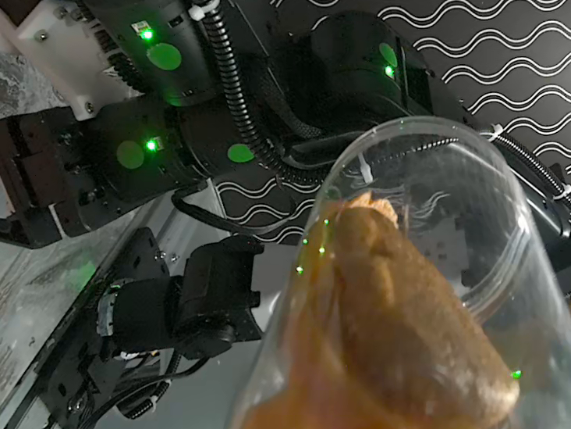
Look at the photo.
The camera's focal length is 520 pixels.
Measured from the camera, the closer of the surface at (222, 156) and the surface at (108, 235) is the surface at (222, 156).
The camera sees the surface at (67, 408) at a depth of 19.2 inches.
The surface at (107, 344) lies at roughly 20.8 inches from the camera.
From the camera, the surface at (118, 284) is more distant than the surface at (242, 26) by 12.4 inches.
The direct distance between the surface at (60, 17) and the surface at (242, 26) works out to 3.8 inches.
